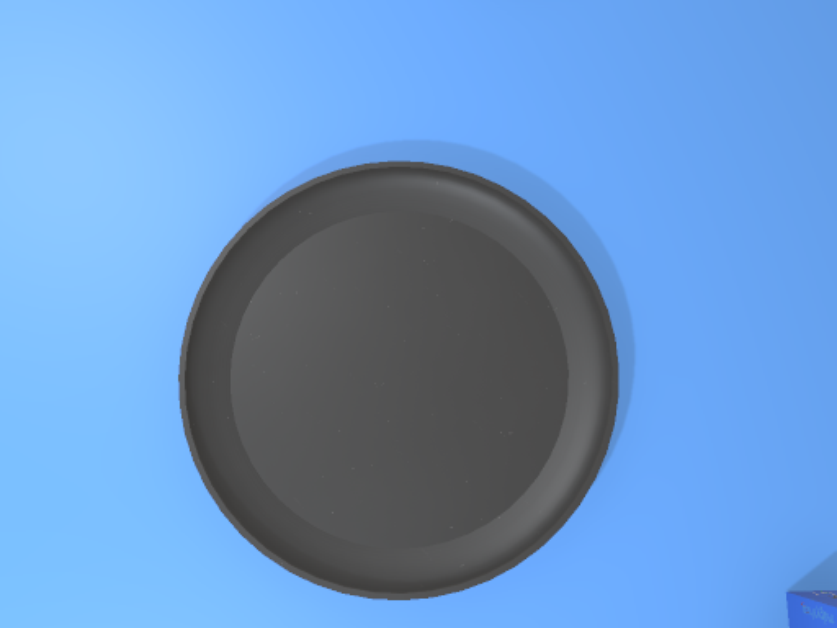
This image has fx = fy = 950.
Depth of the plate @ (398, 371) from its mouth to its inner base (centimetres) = 1.3
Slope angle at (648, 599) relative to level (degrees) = 0
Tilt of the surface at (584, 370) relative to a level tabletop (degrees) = 21
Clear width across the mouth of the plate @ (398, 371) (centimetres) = 20.4
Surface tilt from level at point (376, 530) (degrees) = 0
